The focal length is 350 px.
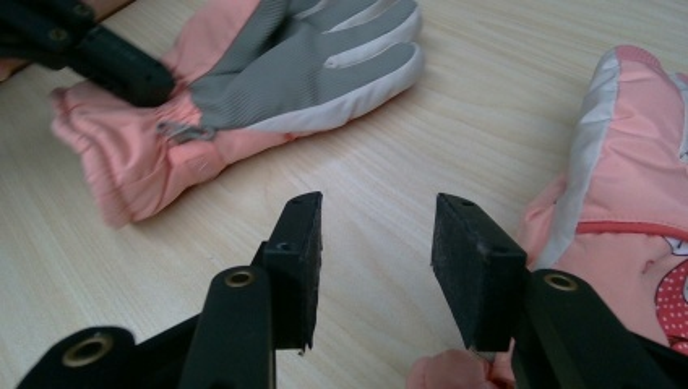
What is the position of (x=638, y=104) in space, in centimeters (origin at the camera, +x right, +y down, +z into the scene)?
(10.3, -3.2, 12.2)

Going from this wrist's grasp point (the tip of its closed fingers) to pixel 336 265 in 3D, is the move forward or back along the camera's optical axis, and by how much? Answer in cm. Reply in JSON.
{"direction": "forward", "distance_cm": 5.3}

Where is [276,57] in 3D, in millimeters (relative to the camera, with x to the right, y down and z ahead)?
(-36, -75, 190)

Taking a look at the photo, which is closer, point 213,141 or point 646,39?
point 213,141

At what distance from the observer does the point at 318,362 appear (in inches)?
5.81

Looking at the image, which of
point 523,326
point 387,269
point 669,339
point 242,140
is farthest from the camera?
point 242,140

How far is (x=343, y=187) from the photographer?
184 millimetres

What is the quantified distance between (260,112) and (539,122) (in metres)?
0.146

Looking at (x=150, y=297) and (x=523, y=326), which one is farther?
(x=150, y=297)

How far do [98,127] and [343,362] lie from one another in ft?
0.504

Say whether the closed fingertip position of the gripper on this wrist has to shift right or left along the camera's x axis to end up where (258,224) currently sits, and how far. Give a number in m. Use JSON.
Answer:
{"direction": "left", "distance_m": 0.052}

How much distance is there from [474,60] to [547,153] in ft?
0.242

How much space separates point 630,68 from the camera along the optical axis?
133 mm

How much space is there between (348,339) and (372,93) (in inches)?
4.82

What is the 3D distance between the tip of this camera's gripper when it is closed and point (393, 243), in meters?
0.058

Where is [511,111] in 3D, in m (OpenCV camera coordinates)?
(0.092, -0.046, 0.191)

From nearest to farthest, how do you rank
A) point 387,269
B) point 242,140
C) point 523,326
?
point 523,326
point 387,269
point 242,140

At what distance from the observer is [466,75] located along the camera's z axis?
20.8cm

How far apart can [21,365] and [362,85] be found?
21.4 cm

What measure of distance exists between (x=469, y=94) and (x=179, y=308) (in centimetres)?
19.0

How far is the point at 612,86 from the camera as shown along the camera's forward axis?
0.129 meters

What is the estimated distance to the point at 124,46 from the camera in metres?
0.170

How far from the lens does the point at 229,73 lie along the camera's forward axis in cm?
19.0

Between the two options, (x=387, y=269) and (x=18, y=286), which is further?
(x=18, y=286)

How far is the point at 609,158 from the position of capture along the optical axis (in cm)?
11.3

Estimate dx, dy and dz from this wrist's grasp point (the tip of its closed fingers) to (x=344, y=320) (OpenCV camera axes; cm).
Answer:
(-0.8, 4.6, 4.2)

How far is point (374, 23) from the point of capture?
0.199m
